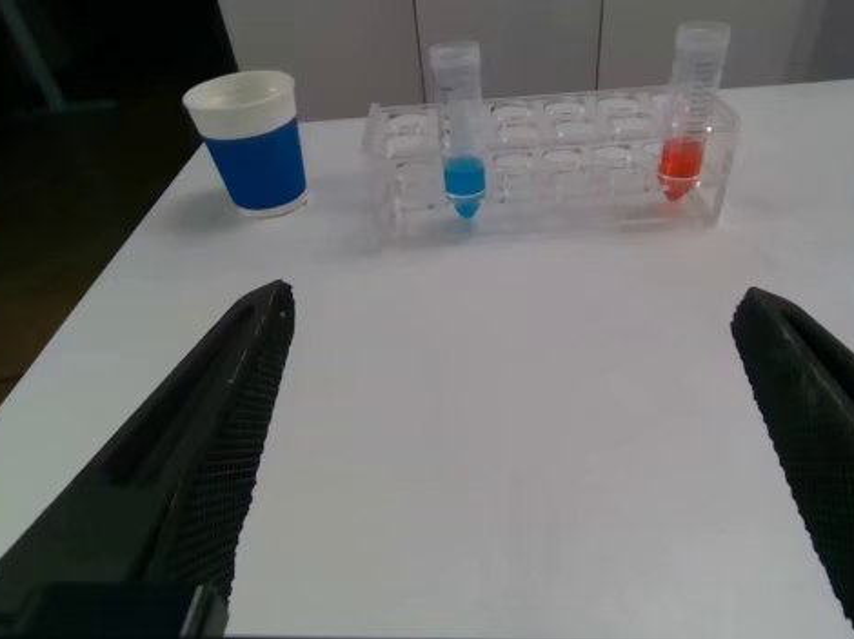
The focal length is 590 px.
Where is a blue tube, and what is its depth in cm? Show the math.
Location: (460, 135)
Edge pixels: (454, 42), (461, 218)
Size in pixels = sqrt((461 - 454)**2 + (218 - 42)**2) = 176 px
Real size ~ 11.1 cm
Depth = focal length * real size / size in pixels = 590 * 11.1 / 176 = 37.2 cm
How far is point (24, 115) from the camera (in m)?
2.842
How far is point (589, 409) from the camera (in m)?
0.292
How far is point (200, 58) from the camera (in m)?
2.968
